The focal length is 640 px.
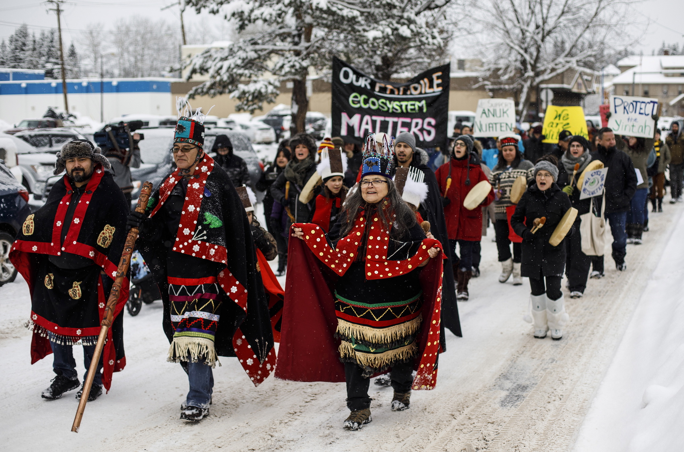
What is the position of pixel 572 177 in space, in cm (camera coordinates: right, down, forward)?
(294, -62, 816)

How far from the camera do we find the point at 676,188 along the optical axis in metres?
16.8

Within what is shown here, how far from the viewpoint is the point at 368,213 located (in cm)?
424

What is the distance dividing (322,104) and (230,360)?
151 feet

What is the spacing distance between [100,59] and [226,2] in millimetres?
38148

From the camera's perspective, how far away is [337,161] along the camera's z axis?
589cm

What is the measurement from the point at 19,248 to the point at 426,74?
18.6 ft

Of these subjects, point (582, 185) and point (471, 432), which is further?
point (582, 185)

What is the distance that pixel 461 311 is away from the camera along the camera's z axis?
23.8ft

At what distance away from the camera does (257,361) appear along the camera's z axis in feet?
15.2

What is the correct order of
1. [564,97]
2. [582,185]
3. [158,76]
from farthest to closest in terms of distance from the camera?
[158,76] > [564,97] > [582,185]

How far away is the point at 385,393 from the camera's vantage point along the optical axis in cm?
493

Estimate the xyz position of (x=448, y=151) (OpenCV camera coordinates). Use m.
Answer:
(2.33, -1.63, 13.98)

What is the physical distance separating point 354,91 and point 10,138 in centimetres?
751

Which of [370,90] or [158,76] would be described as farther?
[158,76]

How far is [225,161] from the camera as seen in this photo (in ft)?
27.9

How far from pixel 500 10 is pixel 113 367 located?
2441 centimetres

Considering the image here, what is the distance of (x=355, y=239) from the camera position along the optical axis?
13.7 ft

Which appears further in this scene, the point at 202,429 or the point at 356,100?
the point at 356,100

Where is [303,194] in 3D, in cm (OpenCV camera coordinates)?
(-44, -35, 719)

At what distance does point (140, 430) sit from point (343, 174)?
2997mm

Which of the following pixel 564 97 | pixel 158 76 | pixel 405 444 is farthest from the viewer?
pixel 158 76

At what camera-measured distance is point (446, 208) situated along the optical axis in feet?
26.1
